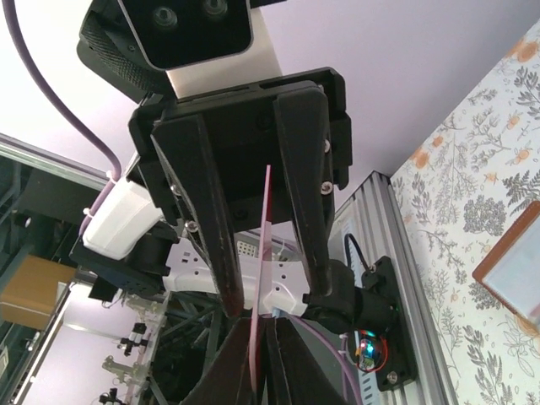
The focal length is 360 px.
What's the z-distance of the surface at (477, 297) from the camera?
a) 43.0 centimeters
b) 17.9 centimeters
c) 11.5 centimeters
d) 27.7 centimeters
a) 43.0 centimeters
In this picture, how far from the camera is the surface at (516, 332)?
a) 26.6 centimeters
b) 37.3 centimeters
b) 37.3 centimeters
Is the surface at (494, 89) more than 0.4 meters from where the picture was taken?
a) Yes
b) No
a) Yes
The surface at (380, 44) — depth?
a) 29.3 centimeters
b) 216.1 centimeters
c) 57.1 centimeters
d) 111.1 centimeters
c) 57.1 centimeters
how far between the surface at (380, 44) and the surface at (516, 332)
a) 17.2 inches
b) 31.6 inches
a) 17.2 inches
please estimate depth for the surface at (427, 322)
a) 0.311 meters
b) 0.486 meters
b) 0.486 meters
